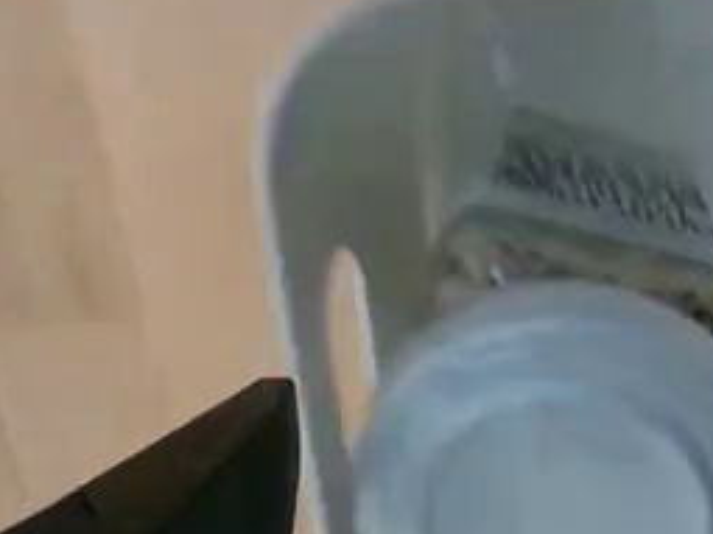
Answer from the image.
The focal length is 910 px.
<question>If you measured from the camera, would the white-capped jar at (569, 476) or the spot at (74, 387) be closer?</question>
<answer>the white-capped jar at (569, 476)</answer>
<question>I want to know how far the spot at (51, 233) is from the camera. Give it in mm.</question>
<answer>217mm</answer>
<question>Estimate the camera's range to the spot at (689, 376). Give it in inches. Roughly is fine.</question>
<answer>3in</answer>
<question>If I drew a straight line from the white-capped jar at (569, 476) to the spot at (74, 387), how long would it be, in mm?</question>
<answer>169mm</answer>
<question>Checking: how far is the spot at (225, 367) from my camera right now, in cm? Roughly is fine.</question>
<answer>22cm</answer>
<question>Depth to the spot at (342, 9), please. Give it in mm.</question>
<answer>187mm</answer>
